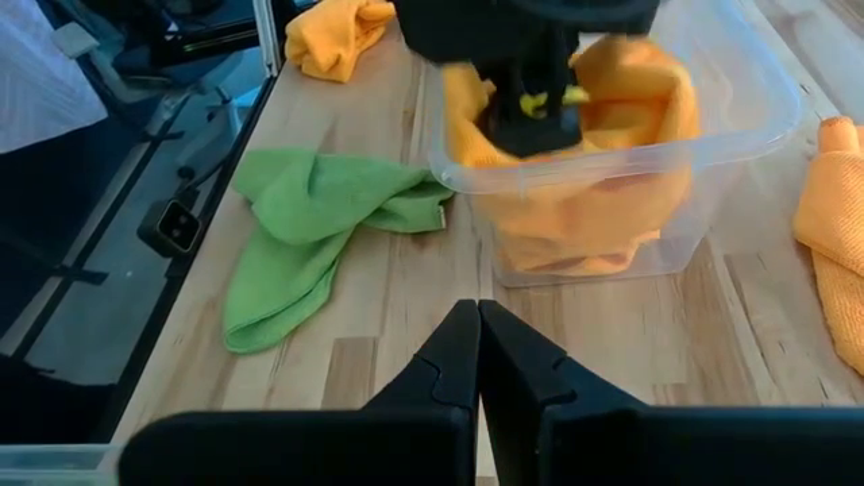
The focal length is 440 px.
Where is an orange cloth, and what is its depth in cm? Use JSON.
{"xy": [829, 216], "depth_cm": 29.2}
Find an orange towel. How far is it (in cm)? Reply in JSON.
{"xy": [574, 224], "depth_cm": 28.8}
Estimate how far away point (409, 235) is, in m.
0.414
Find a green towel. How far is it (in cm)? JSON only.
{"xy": [316, 193], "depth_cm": 40.8}
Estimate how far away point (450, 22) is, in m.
0.172
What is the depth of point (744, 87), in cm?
24.0
